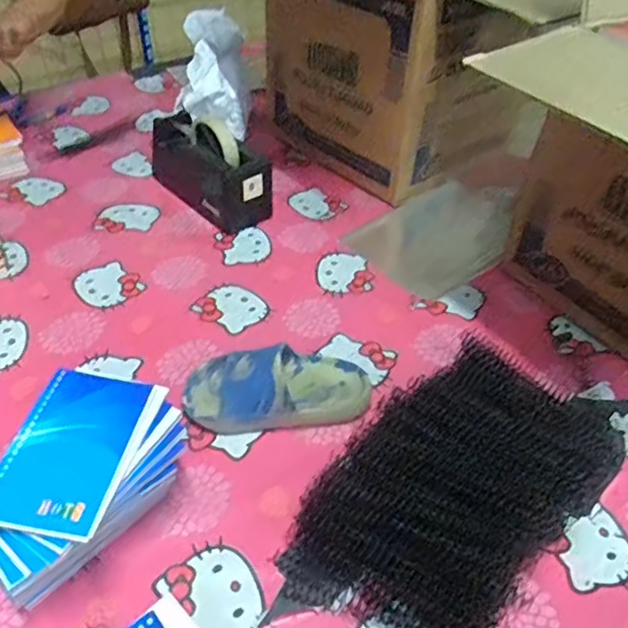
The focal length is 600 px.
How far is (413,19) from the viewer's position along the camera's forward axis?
701mm

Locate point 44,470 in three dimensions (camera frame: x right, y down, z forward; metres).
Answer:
(-0.190, 0.110, 0.426)

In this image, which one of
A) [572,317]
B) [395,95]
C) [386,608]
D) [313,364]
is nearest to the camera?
[386,608]

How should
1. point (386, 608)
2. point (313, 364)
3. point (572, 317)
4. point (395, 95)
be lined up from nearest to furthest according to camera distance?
point (386, 608) → point (313, 364) → point (572, 317) → point (395, 95)

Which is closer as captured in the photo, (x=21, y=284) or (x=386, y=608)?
(x=386, y=608)

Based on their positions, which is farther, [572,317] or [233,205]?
[233,205]

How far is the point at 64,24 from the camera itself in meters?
1.665

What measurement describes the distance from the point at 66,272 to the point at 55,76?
1250 mm

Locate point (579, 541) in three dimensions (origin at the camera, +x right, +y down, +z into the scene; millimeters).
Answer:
(219, 188, 496)

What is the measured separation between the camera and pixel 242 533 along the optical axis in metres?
0.496

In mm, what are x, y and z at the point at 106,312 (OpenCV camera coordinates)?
(-237, -2, 688)

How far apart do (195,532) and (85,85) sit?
3.138ft

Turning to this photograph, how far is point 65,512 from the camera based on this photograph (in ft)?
1.325

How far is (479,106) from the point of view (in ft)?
2.968

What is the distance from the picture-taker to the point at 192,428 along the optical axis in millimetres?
570

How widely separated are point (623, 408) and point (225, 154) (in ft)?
1.816

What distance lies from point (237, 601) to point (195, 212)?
539 millimetres

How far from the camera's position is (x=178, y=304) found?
2.298 feet

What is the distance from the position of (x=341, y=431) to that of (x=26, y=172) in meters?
0.634

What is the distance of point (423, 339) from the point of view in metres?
0.678

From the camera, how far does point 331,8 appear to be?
80.3 cm

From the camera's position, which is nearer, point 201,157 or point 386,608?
point 386,608

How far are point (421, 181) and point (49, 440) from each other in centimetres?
63.2
